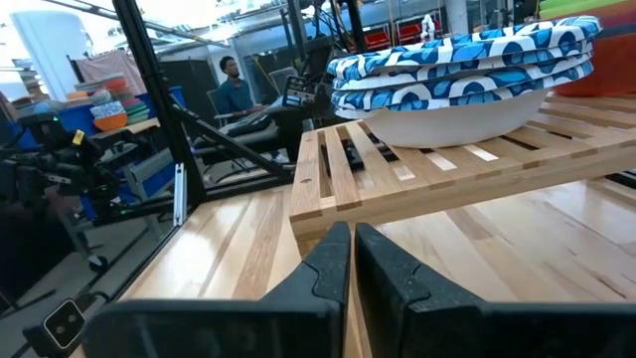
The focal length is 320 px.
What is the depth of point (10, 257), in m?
2.375
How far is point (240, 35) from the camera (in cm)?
461.6
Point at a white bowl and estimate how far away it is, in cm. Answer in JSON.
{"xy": [462, 124], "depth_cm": 21.2}
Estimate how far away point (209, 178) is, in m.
0.842
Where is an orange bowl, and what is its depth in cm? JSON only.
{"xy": [113, 122], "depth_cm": 220.6}
